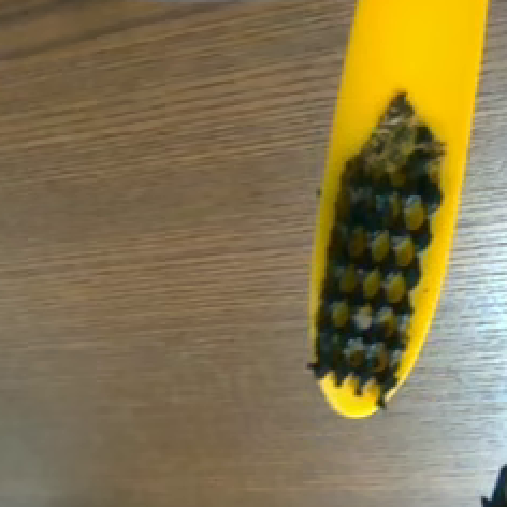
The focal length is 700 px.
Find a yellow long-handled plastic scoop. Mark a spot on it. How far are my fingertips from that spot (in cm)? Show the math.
Where the fingertips would meet: pixel (158, 493), depth ≈ 9.5 cm
Yellow long-handled plastic scoop: pixel (396, 149), depth ≈ 10.2 cm
Ahead = object depth - fingertip depth = 10.2 - 9.5 = 0.7 cm
Right of the fingertips ≈ 3.5 cm
Down from the fingertips ≈ -4.8 cm
Straight-line distance = √(ahead² + right² + down²) = √(0.7² + 3.5² + (-4.8)²) = 6.0 cm
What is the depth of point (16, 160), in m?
0.22
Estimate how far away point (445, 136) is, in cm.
10.1
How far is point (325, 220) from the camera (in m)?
0.11
